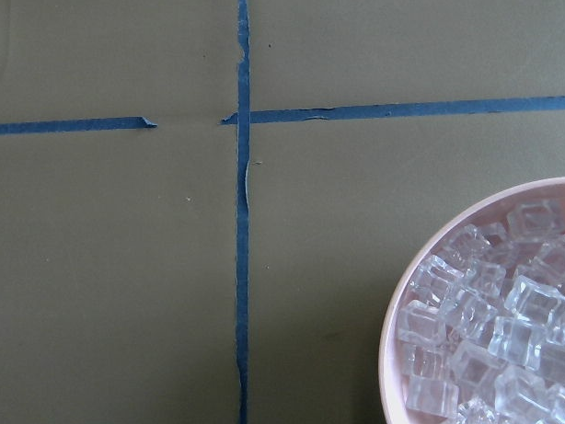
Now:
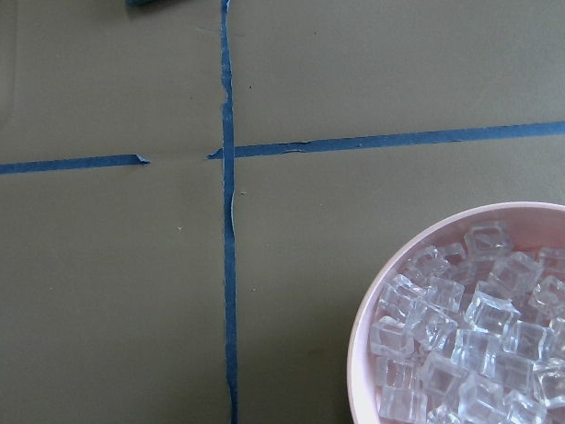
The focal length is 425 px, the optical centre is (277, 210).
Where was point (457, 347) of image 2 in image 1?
[496, 336]
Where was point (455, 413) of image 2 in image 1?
[491, 407]
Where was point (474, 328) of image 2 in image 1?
[517, 317]
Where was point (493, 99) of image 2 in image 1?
[539, 67]
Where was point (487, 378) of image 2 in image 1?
[529, 370]
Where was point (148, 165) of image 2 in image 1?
[155, 129]
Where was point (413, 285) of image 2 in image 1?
[448, 267]
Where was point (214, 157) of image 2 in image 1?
[228, 122]
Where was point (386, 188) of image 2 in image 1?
[417, 161]
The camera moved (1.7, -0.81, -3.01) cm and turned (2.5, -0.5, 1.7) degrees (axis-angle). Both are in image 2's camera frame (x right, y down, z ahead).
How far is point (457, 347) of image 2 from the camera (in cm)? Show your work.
Match in image 1: (496, 336)
Lens distortion: small
Corrected for the turn = (496, 336) rotated by (-2.5, 0.5, -1.7) degrees = (508, 350)
Parallax in x = 508 - 457 = 51 px
Pixels from centre = 508 - 277 = 231 px
Depth = (focal length * move right - pixels from centre * move ahead) / parallax = (425 * 1.7 - 231 * (-3.01)) / 51 = (722.5 - (-695.31)) / 51 = 1417.81 / 51 = 27.8 cm
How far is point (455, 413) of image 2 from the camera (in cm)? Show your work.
Match in image 1: (491, 407)
Lens distortion: small
Corrected for the turn = (491, 407) rotated by (-2.5, 0.5, -1.7) degrees = (506, 424)
Parallax in x = 506 - 455 = 51 px
Pixels from centre = 506 - 277 = 229 px
Depth = (focal length * move right - pixels from centre * move ahead) / parallax = (425 * 1.7 - 229 * (-3.01)) / 51 = (722.5 - (-689.29)) / 51 = 1411.79 / 51 = 27.7 cm
